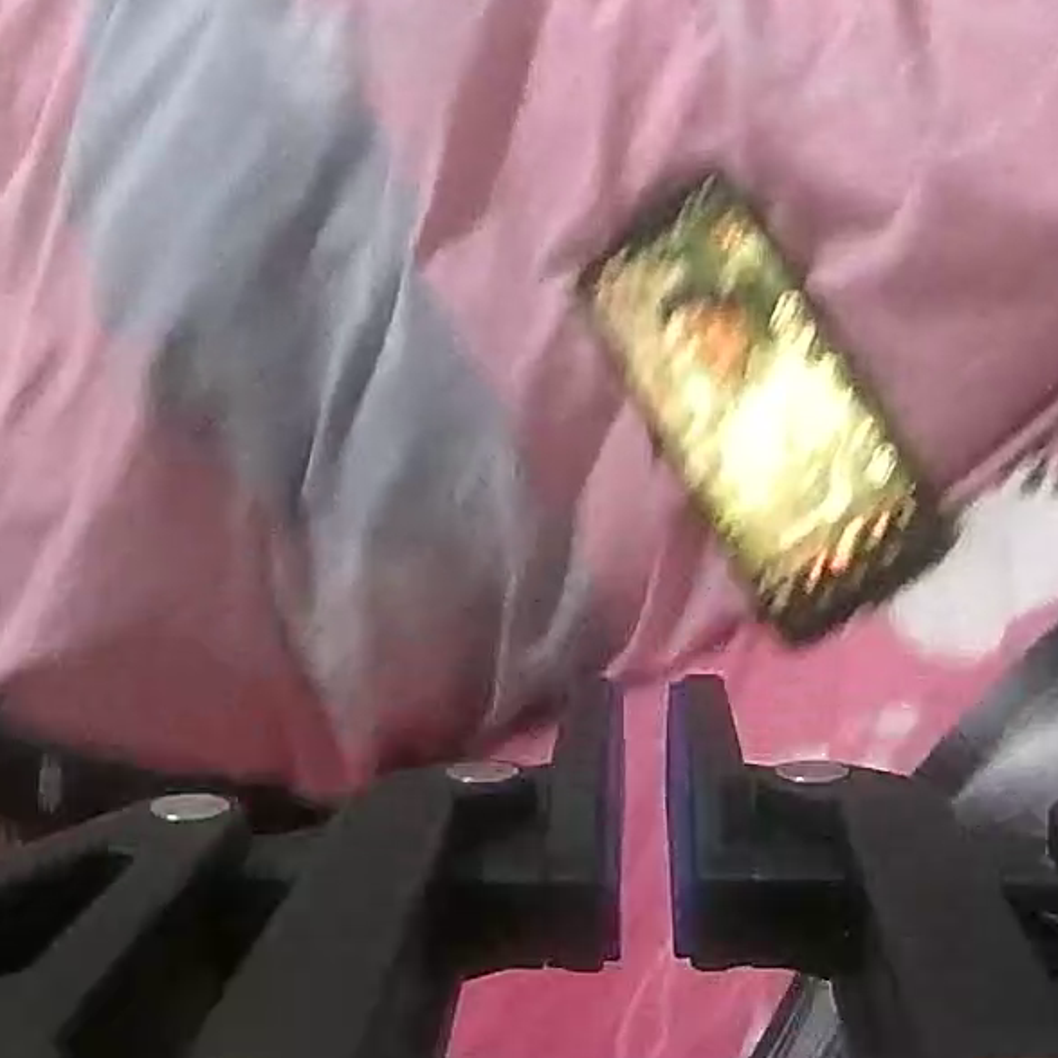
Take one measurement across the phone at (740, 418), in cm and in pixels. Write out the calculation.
True size ~ 7.5 cm
Endpoints: (668, 462), (846, 354)
Size in the image = sqrt((846 - 668)**2 + (462 - 354)**2) = 208 px
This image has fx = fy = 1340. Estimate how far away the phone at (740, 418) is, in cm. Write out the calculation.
Distance = focal length * true size / size in the image = 1340 * 7.5 / 208 = 48.3 cm
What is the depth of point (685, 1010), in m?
0.34
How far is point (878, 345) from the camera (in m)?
0.44
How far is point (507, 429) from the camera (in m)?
0.49
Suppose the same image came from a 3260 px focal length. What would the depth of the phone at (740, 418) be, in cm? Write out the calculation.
Distance = focal length * true size / size in the image = 3260 * 7.5 / 208 = 117.5 cm
